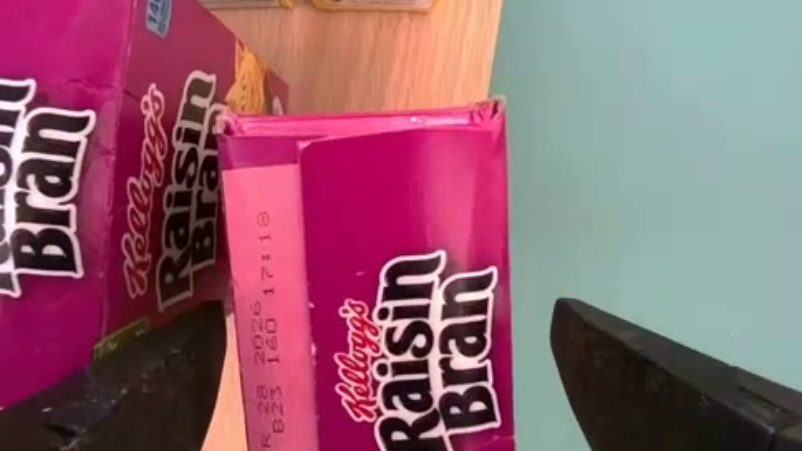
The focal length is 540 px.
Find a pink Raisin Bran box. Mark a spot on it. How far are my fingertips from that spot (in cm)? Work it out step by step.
Where the fingertips would meet: at (406, 334), depth ≈ 10.9 cm
Pink Raisin Bran box: at (367, 213), depth ≈ 7.5 cm
Ahead = object depth - fingertip depth = 7.5 - 10.9 = -3.4 cm
Right of the fingertips ≈ -0.9 cm
Down from the fingertips ≈ -2.3 cm
Total distance = √(ahead² + right² + down²) = √((-3.4)² + (-0.9)² + (-2.3)²) = 4.2 cm
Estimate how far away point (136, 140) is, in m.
0.08
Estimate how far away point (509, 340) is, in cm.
7.9
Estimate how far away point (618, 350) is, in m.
0.09
